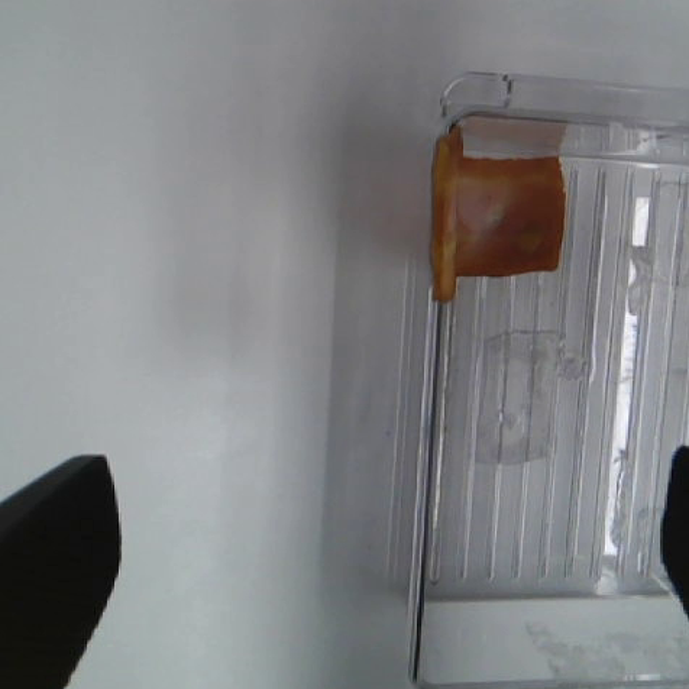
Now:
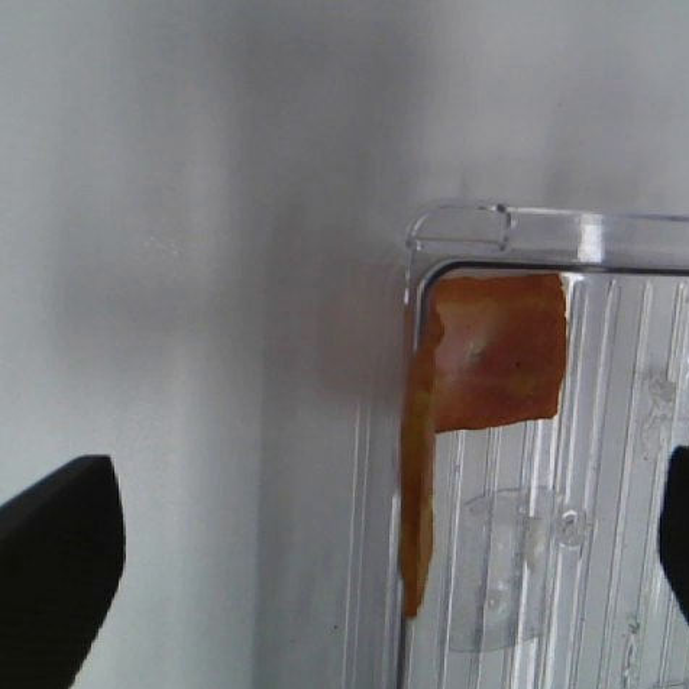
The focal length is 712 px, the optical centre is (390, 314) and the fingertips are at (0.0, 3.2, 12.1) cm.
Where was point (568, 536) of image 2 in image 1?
[568, 374]
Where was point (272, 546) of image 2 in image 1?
[341, 365]
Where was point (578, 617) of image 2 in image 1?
[578, 442]
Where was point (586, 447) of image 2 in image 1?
[583, 302]
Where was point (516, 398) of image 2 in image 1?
[525, 253]
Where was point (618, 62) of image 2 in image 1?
out of view
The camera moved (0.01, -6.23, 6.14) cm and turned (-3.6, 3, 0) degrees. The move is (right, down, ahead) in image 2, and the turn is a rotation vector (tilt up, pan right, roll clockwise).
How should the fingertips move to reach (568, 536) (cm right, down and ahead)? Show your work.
In image 1: (568, 374)
Lens distortion: small
Without the rotation = (568, 374) rotated by (3.6, -3, 0) degrees = (528, 329)
Shift in y = 329 - 536 = -207 px
Pixels from centre = 329 - 314 = 15 px
Depth = (focal length · move down - pixels from centre · move ahead) / shift = (712 · (-6.23) - 15 · 6.14) / (-207) = (-4435.76 - 92.1) / (-207) = -4527.86 / (-207) = 21.9 cm
Right of the camera = (x - centre x) · depth / focal length = (568 - 390) · 21.9 / 712 = 5.5 cm
Down from the camera = (y - centre y) · depth / focal length = (536 - 314) · 21.9 / 712 = 6.8 cm
Offset = (right, down, depth) - fingertips = (5.5, 6.8, 21.9) - (0.0, 3.2, 12.1) = (5.5, 3.6, 9.8) cm
Between the fingers? no
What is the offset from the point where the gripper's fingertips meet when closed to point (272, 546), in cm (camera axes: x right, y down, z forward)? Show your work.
In image 1: (341, 365)
Lens distortion: small
Without the rotation = (341, 365) rotated by (3.6, -3, 0) degrees = (304, 320)
Shift in y = 320 - 546 = -226 px
Pixels from centre = 320 - 314 = 6 px
Depth = (focal length · move down - pixels from centre · move ahead) / shift = (712 · (-6.23) - 6 · 6.14) / (-226) = (-4435.76 - 36.84) / (-226) = -4472.6 / (-226) = 19.8 cm
Right of the camera = (x - centre x) · depth / focal length = (272 - 390) · 19.8 / 712 = -3.3 cm
Down from the camera = (y - centre y) · depth / focal length = (546 - 314) · 19.8 / 712 = 6.5 cm
Offset = (right, down, depth) - fingertips = (-3.3, 6.5, 19.8) - (0.0, 3.2, 12.1) = (-3.3, 3.3, 7.7) cm
Between the fingers? no
